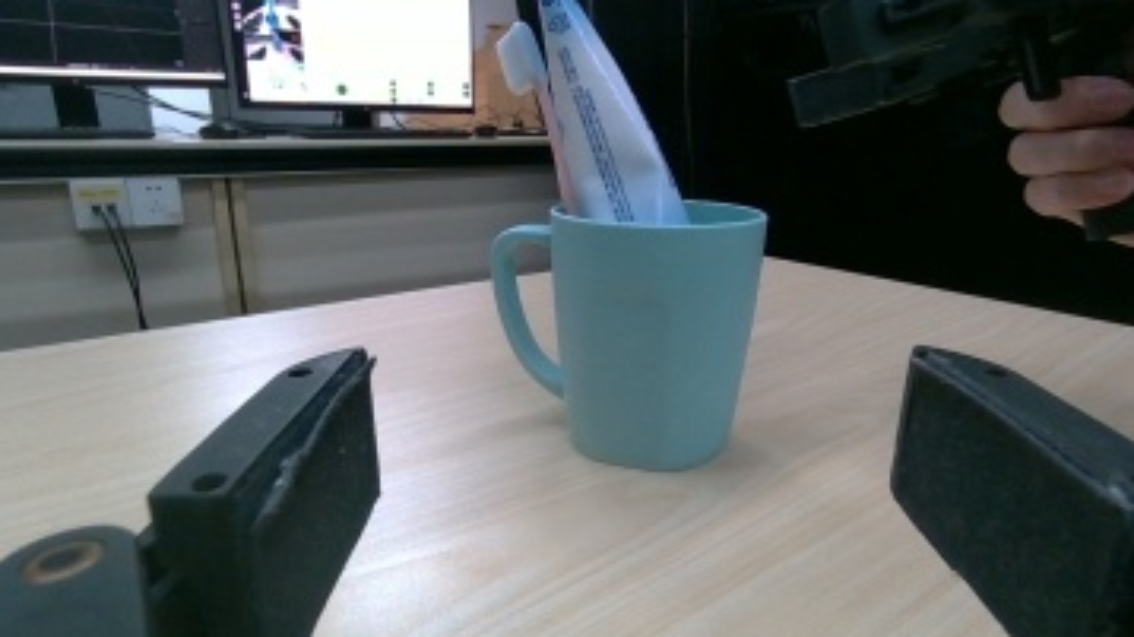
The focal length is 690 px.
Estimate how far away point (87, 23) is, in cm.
139.7
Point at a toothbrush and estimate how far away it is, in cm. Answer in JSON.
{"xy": [517, 49], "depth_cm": 27.5}
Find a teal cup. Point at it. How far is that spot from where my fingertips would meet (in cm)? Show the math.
Where the fingertips would meet: pixel (625, 388), depth ≈ 11.4 cm
Teal cup: pixel (654, 283), depth ≈ 25.1 cm
Forward = object depth − fingertip depth = 25.1 − 11.4 = 13.7 cm
Right of the fingertips ≈ 2.2 cm
Down from the fingertips ≈ -2.9 cm
Total distance = √(forward² + right² + down²) = √(13.7² + 2.2² + (-2.9)²) = 14.2 cm
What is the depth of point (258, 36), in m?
1.56
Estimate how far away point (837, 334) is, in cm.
46.5
